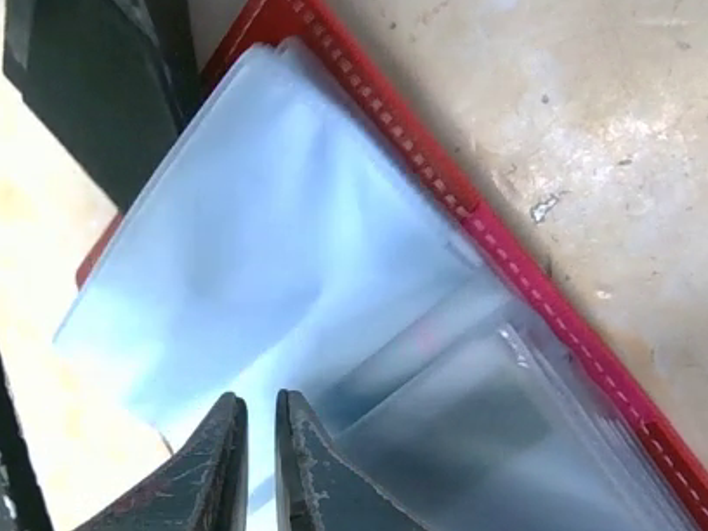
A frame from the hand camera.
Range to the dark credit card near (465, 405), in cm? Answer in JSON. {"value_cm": 12.7}
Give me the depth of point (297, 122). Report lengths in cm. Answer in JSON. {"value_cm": 13.2}
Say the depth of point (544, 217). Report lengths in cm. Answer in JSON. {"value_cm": 12.9}
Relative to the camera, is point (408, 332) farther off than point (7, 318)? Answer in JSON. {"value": false}
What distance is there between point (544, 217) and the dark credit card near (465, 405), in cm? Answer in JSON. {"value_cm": 3.4}
